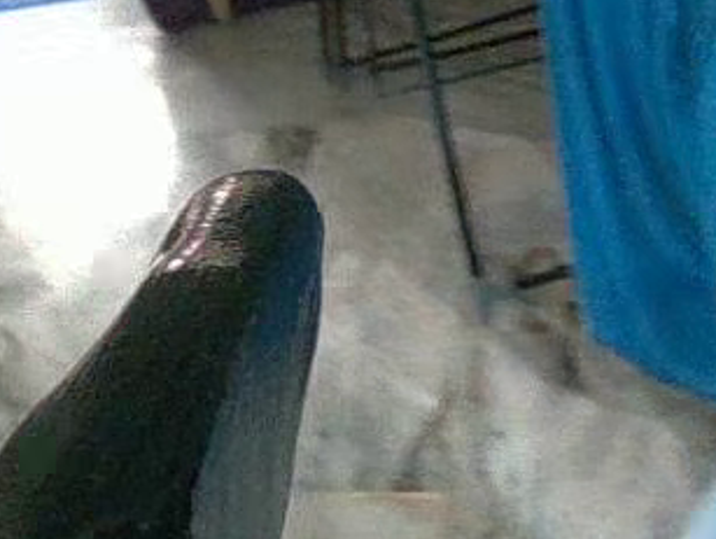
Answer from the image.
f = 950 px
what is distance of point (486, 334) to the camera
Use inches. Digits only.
48.3
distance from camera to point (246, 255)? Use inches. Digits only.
3.2
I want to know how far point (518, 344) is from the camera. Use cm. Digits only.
120.7
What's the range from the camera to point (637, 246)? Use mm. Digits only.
942
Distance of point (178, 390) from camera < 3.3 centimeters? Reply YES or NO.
NO
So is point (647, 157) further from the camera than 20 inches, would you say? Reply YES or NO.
YES
